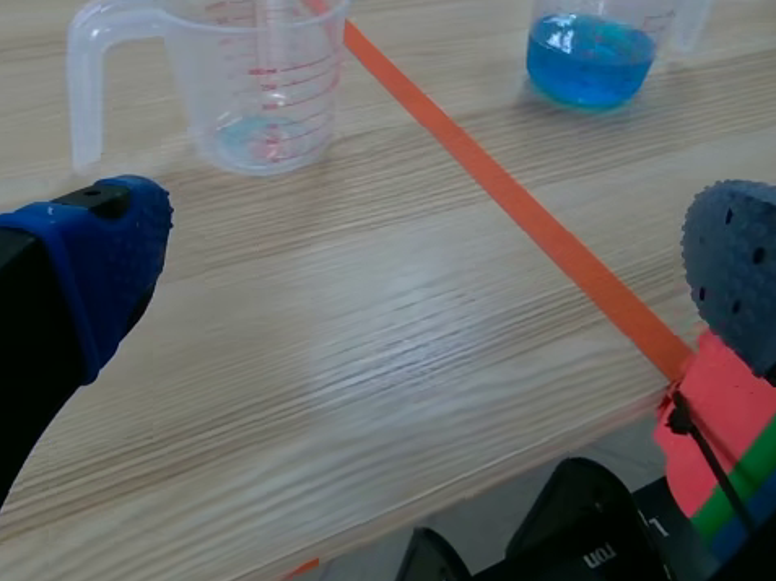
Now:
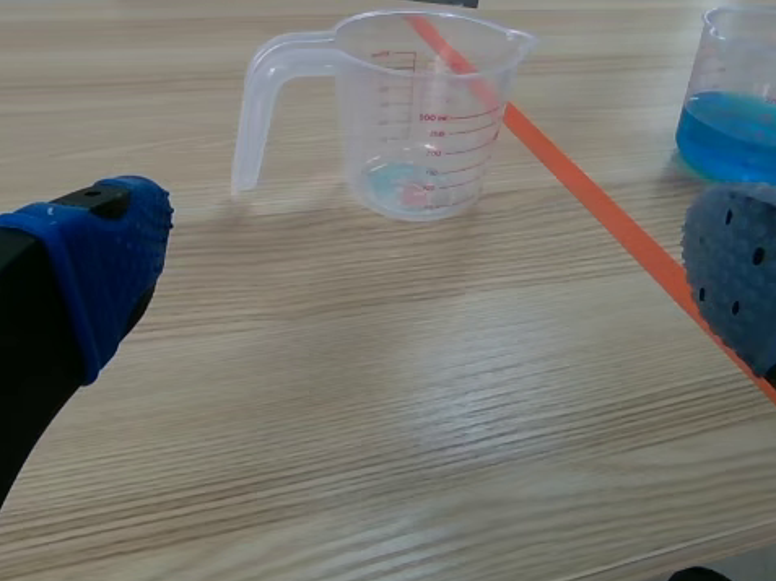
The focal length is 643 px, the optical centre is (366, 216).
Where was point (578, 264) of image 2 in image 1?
[429, 200]
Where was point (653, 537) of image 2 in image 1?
[488, 450]
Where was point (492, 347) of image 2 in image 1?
[343, 292]
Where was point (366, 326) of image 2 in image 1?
[219, 287]
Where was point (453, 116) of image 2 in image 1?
[285, 67]
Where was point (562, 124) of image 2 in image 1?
[418, 59]
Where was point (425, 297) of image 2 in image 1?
[278, 250]
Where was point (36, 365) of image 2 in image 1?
on the gripper
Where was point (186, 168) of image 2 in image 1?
[27, 144]
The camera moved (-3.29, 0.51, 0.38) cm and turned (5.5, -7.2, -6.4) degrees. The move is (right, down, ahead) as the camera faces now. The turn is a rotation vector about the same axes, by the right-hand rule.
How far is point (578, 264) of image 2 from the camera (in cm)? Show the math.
Match in image 1: (429, 200)
Lens distortion: small
Without the rotation = (429, 200) rotated by (-5.5, 7.2, 6.4) degrees = (510, 274)
Disparity in x = 510 - 578 = -68 px
Pixels from centre = 510 - 366 = 144 px
Depth = (focal length * move right - pixels from centre * move ahead) / disparity = (643 * (-3.29) - 144 * 0.38) / (-68) = (-2115.47 - 54.72) / (-68) = -2170.19 / (-68) = 31.9 cm
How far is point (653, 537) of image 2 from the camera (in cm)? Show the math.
Match in image 1: (488, 450)
Lens distortion: small
Without the rotation = (488, 450) rotated by (-5.5, 7.2, 6.4) degrees = (548, 549)
Disparity in x = 548 - 653 = -105 px
Pixels from centre = 548 - 366 = 182 px
Depth = (focal length * move right - pixels from centre * move ahead) / disparity = (643 * (-3.29) - 182 * 0.38) / (-105) = (-2115.47 - 69.16) / (-105) = -2184.63 / (-105) = 20.8 cm
